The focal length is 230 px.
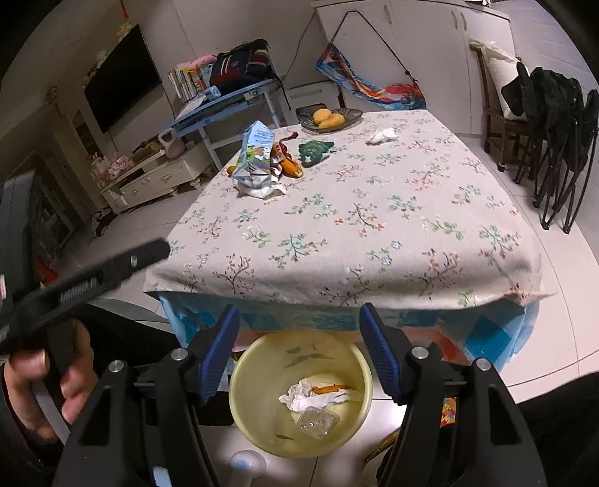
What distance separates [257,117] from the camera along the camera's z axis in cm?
142.1

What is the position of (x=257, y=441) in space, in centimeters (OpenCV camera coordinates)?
(-5.9, 26.5, 23.4)

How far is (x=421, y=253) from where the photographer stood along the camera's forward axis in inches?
6.85

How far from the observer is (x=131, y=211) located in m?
2.024

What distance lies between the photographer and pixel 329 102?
113.2cm

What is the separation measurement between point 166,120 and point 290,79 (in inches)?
46.60

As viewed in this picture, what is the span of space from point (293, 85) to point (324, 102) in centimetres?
32.9

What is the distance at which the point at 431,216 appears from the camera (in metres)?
0.200

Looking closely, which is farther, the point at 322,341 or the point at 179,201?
the point at 179,201

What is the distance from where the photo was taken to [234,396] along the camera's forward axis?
0.292m

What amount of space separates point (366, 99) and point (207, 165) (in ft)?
4.175

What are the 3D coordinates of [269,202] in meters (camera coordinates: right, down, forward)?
(-0.042, -0.067, 0.310)

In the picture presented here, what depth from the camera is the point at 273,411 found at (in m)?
0.387

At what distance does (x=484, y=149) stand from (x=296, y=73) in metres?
1.311

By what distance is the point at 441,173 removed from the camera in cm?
24.6

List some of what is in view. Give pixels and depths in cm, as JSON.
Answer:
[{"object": "floral-clothed table", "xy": [374, 224], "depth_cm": 21.6}, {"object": "crumpled blue carton", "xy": [254, 157], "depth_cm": 30.0}, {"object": "round yellow plastic basin", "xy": [239, 404], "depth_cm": 29.4}]

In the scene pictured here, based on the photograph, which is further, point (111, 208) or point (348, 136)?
point (111, 208)

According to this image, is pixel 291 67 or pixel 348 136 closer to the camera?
pixel 348 136
